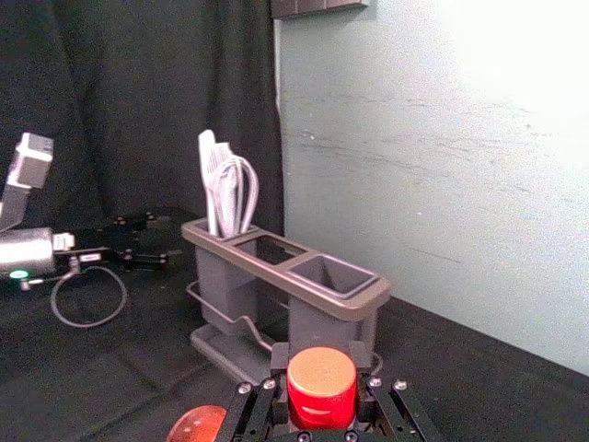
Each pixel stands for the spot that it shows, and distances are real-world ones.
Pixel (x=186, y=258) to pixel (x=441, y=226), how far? approx. 543 mm
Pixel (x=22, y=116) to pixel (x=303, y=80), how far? approx. 636 mm
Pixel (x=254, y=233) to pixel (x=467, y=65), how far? approx. 562 mm
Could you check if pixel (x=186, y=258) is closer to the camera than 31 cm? no
